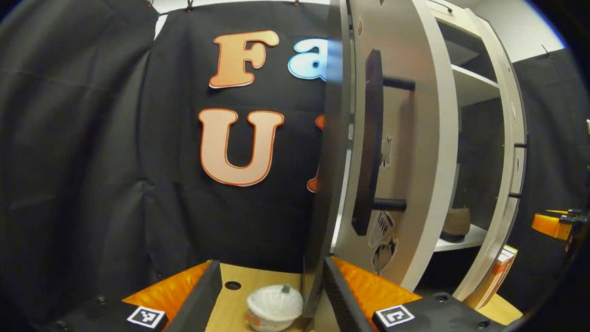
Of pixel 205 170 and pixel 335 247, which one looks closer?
pixel 335 247

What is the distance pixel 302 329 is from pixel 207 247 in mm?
544

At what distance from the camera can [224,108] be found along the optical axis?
74.4cm

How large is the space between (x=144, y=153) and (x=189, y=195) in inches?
10.57

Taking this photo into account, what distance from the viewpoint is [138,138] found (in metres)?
0.676

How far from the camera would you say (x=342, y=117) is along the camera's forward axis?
0.345 m

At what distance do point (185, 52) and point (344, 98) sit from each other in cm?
78.3

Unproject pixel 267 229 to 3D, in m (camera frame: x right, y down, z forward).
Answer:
(-0.102, 0.277, 0.802)

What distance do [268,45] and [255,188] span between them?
2.096 feet

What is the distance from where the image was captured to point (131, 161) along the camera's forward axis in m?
0.648

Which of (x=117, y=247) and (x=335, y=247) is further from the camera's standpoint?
(x=117, y=247)

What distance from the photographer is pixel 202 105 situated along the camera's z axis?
2.438ft

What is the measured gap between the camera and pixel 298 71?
28.46 inches

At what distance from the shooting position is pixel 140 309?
5.8 centimetres

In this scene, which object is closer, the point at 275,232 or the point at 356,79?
the point at 356,79

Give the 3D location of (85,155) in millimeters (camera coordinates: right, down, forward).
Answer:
(-660, -42, 447)

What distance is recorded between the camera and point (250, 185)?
2.540 ft

